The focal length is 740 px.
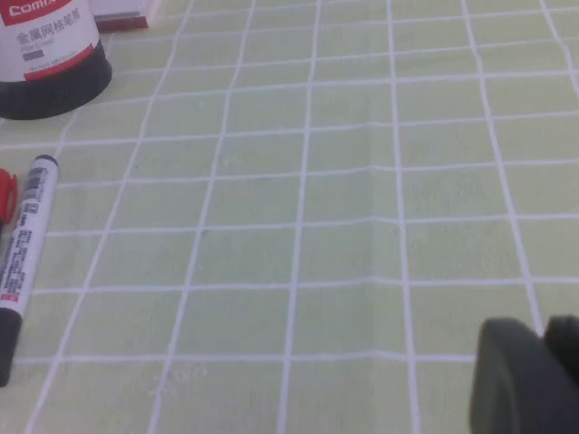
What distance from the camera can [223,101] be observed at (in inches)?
17.51

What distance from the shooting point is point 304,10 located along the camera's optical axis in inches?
20.62

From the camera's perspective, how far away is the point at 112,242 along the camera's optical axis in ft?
1.169

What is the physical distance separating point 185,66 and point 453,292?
0.255 meters

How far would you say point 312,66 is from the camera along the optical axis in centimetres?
46.4

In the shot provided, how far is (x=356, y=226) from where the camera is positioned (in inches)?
13.63

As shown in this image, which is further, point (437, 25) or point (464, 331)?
point (437, 25)

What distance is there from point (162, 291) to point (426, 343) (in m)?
0.117

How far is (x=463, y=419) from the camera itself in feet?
0.859

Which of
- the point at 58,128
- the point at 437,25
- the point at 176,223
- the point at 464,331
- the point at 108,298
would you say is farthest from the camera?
the point at 437,25

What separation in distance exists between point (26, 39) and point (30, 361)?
206 mm

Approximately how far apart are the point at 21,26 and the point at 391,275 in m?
0.256

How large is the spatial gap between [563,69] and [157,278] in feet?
0.845

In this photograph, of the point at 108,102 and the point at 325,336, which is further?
the point at 108,102

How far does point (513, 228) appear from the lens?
1.097 ft

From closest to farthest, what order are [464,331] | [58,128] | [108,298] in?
[464,331] → [108,298] → [58,128]

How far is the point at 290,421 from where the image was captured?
269 mm

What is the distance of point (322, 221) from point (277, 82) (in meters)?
0.134

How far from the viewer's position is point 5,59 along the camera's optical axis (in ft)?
1.409

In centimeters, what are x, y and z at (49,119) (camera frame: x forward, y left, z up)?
(45.0, 14.7, 6.0)

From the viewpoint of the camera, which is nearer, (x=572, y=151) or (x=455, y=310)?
(x=455, y=310)

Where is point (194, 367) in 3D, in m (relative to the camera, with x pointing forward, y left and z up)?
(0.293, 0.038, -0.060)

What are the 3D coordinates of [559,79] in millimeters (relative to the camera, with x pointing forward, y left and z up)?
(421, -148, 76)
